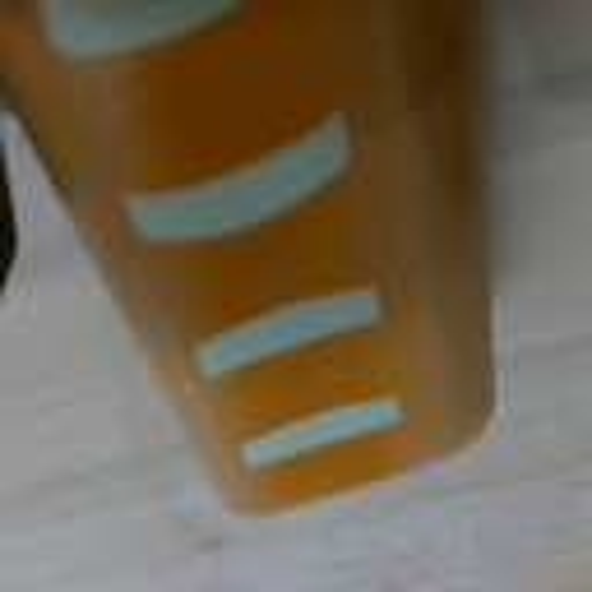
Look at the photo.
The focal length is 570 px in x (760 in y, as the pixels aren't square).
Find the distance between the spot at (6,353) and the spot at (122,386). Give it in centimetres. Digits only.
2.0
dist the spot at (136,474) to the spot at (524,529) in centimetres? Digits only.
9.4
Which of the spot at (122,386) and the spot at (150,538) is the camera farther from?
spot at (150,538)
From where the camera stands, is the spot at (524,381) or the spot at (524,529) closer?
spot at (524,381)
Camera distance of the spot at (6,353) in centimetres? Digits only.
10.2
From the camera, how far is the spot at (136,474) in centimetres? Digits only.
12.2
